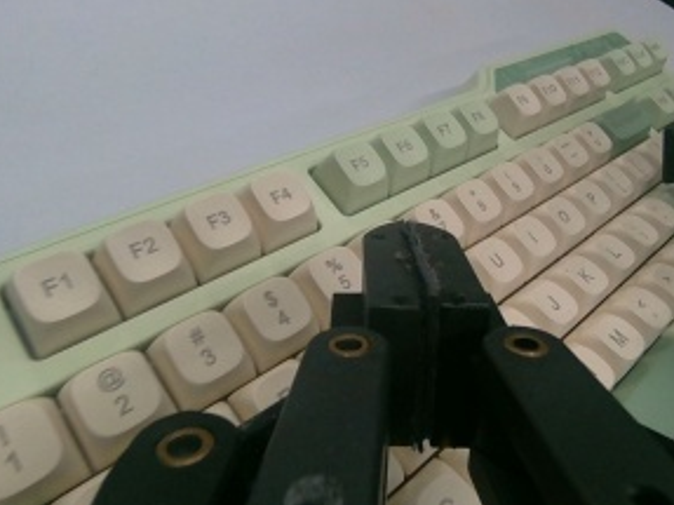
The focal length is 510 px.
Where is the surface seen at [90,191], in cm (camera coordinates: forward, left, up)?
(17.3, 8.2, 2.0)

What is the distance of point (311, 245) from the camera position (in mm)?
140

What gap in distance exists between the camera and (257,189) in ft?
0.44

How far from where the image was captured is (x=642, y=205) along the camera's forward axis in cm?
18.5

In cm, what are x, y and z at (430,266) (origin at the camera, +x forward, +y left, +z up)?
(8.9, -1.7, -0.2)

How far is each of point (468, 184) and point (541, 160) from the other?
0.04 meters

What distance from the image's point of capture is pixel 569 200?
17.7 cm

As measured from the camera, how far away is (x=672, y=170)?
0.622ft

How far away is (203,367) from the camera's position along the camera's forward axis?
10.6 centimetres

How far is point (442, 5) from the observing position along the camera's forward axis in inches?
12.66

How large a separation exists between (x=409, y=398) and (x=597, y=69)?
0.21 meters

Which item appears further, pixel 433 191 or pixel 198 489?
pixel 433 191

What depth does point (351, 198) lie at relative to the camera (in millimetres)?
148

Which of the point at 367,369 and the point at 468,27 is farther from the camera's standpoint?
the point at 468,27

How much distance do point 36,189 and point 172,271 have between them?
0.08 m

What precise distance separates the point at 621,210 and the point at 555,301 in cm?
6.7

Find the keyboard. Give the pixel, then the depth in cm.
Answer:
[207,229], 12.4 cm

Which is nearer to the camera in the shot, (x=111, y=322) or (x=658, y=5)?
(x=111, y=322)
